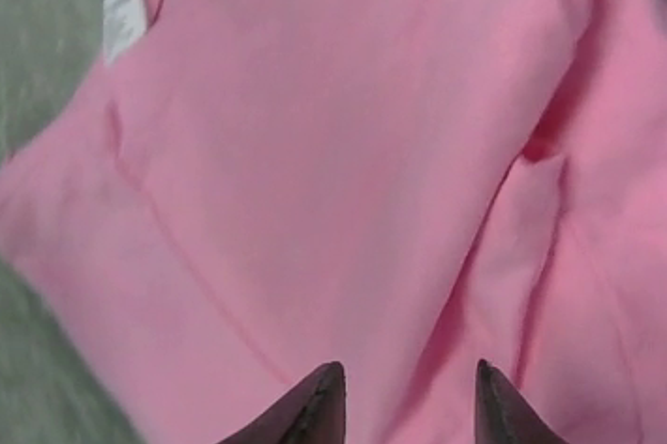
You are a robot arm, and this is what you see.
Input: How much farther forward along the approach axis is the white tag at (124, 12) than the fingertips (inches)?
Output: About 6.2 in.
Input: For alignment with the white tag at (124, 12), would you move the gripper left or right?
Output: Left.
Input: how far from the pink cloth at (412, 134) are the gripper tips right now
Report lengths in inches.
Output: About 3.1 in.
